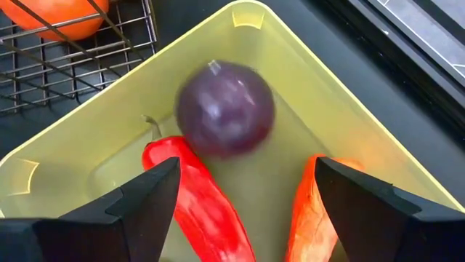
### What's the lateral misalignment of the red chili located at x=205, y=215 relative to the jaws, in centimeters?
Left by 2.7cm.

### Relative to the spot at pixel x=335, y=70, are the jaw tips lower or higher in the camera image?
Lower.

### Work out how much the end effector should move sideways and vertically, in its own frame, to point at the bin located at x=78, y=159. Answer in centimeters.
Left by 11.9cm; down by 2.3cm.

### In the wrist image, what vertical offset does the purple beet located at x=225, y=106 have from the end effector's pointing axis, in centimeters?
Up by 1.9cm.

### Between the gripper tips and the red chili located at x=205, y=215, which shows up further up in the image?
The gripper tips.

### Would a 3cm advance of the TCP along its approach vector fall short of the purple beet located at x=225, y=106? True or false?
True.

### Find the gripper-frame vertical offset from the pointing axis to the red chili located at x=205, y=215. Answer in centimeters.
Down by 4.7cm.

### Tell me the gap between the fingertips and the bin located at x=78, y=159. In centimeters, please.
About 13.2cm.

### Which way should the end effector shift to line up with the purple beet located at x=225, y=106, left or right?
Left.

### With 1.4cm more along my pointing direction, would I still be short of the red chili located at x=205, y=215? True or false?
True.

